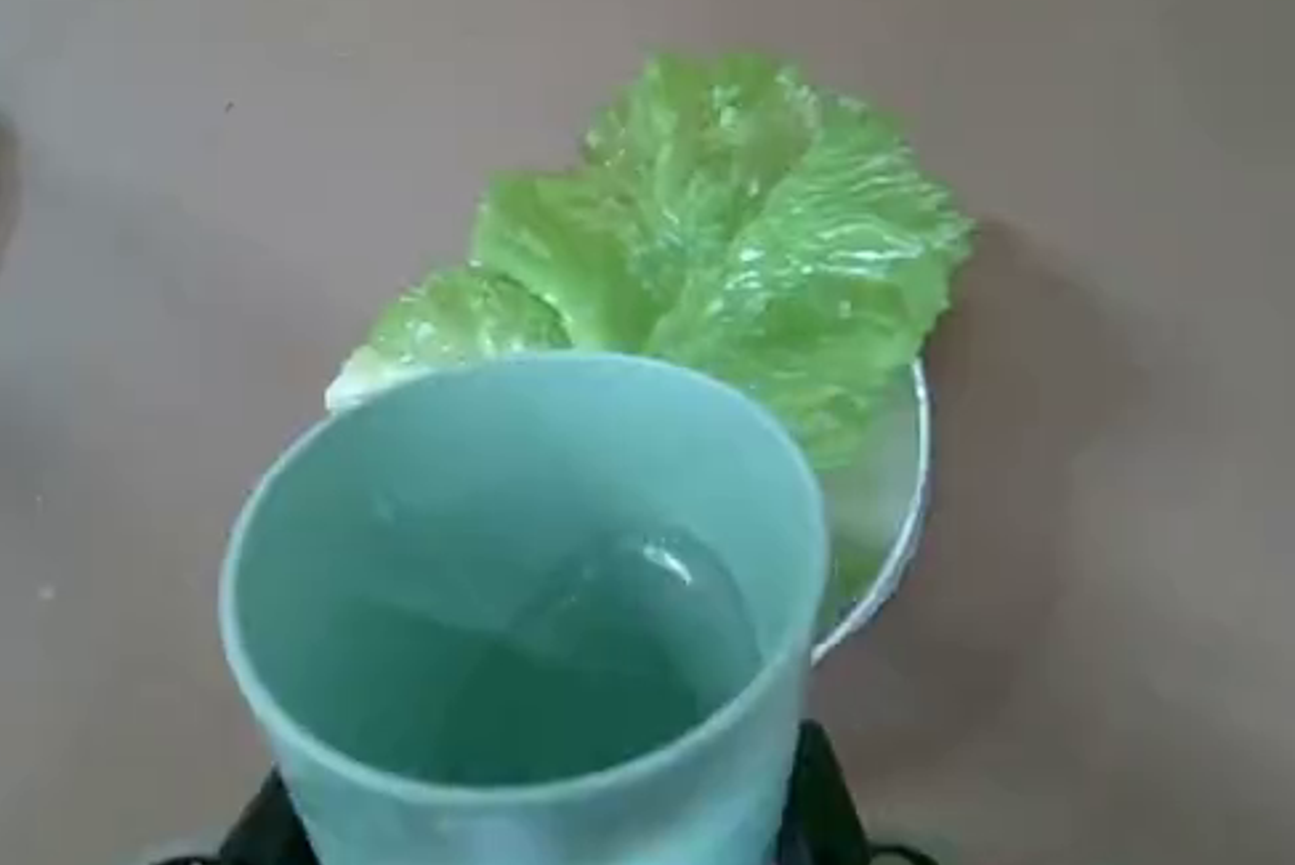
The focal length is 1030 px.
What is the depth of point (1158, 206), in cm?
24.7
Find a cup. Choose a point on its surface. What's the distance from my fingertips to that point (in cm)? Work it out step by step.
Where the fingertips would meet: pixel (569, 754), depth ≈ 15.6 cm
Cup: pixel (525, 581), depth ≈ 15.0 cm
Forward = object depth - fingertip depth = 15.0 - 15.6 = -0.6 cm
Right of the fingertips ≈ -0.6 cm
Down from the fingertips ≈ -2.7 cm
Total distance = √(forward² + right² + down²) = √((-0.6)² + (-0.6)² + (-2.7)²) = 2.8 cm
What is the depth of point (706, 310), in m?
0.240
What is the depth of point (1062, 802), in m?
0.224
